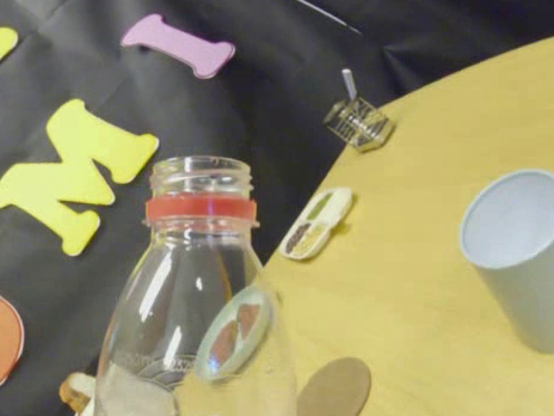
For this image, determine the depth of the round brown coaster at column 333, row 399. [centimeters]
34
From the camera, how far is the surface at column 418, row 404? [centimeters]
26
Which is more close to camera, the surface at column 207, row 194 or the surface at column 237, row 49?
surface at column 207, row 194
depth of the surface at column 466, row 415
[centimeters]
22
How far away does the surface at column 365, row 275 sit from the point where this was shot? [centimeters]
50
